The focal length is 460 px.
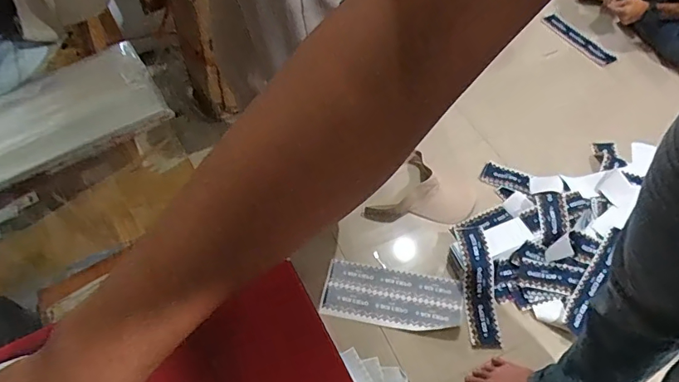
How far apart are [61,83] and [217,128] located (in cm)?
98.6

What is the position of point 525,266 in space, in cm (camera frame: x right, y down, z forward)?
(47.6, 19.5, 118.7)

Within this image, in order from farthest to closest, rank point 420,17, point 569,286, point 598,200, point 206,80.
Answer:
point 206,80 > point 598,200 > point 569,286 > point 420,17

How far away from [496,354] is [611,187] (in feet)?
1.99

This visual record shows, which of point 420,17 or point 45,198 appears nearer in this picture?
point 420,17

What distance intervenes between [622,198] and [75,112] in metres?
1.34

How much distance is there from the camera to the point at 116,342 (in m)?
0.23

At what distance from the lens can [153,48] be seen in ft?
5.68

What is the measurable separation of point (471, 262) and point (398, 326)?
24.7cm

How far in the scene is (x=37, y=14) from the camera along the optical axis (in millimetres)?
656

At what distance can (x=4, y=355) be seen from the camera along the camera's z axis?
0.31 m

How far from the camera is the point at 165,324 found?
0.23 meters

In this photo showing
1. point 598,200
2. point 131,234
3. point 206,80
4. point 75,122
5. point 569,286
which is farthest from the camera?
point 206,80

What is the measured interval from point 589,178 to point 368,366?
841 millimetres

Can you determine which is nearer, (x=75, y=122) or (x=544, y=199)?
(x=75, y=122)

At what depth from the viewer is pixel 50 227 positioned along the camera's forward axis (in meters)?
0.51

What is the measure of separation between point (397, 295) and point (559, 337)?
1.302 feet

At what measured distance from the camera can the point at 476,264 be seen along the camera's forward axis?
1184mm

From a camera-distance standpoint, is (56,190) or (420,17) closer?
(420,17)

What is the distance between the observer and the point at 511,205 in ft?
4.34

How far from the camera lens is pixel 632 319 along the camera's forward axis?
0.70 meters

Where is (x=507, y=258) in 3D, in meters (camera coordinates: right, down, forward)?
(0.433, 0.174, 1.192)

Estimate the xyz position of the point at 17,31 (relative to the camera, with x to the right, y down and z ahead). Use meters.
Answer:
(-0.513, -0.255, 0.738)
